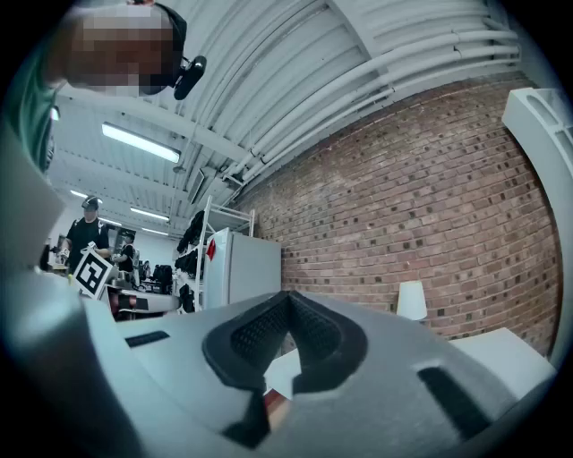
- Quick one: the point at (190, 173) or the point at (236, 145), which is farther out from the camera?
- the point at (190, 173)
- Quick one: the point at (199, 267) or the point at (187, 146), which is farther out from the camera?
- the point at (187, 146)
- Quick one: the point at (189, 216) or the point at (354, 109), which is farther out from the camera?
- the point at (189, 216)
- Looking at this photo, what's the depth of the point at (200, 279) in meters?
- 1.14 m.
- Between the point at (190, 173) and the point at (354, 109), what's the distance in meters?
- Looks like 2.84 m.
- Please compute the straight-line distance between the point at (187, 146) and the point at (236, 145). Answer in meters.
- The distance is about 0.68 m.
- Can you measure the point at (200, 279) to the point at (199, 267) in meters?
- I get 0.14 m.
